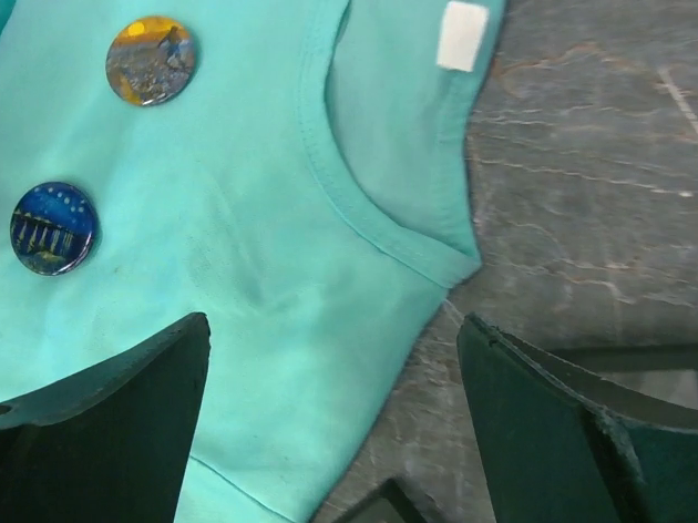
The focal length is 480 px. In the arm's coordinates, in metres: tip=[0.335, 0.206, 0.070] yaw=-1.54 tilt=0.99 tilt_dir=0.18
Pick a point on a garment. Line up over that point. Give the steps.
Garment: at (273, 185)
Going straight down, the gripper lands at: (360, 318)
Gap right in the image ≈ -0.038 m
Gap up in the image ≈ 0.058 m
Image right, in the arm's axes = (cos(yaw), sin(yaw)) = (cos(-1.54), sin(-1.54)) = (0.031, -1.000)
Image up, in the arm's axes = (-sin(yaw), cos(yaw)) = (1.000, 0.031)
Move = gap right * image right + gap up * image up = -0.038 * (0.031, -1.000) + 0.058 * (1.000, 0.031) = (0.057, 0.040) m
Goal = tip + move = (0.335, 0.206) + (0.057, 0.040) = (0.392, 0.246) m
Distance to move = sqrt(0.057^2 + 0.040^2) = 0.070 m
Already lined up (within 0.02 m)? 0.070 >= 0.02, so no
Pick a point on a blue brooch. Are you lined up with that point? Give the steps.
Blue brooch: at (54, 222)
Going straight down, the gripper lands at: (360, 318)
Gap right in the image ≈ -0.140 m
Gap up in the image ≈ 0.044 m
Image right, in the arm's axes = (cos(yaw), sin(yaw)) = (cos(-1.54), sin(-1.54)) = (0.031, -1.000)
Image up, in the arm's axes = (-sin(yaw), cos(yaw)) = (1.000, 0.031)
Move = gap right * image right + gap up * image up = -0.140 * (0.031, -1.000) + 0.044 * (1.000, 0.031) = (0.040, 0.141) m
Goal = tip + move = (0.335, 0.206) + (0.040, 0.141) = (0.375, 0.347) m
Distance to move = sqrt(0.040^2 + 0.141^2) = 0.147 m
Lined up (within 0.02 m)? 0.147 >= 0.02, so no
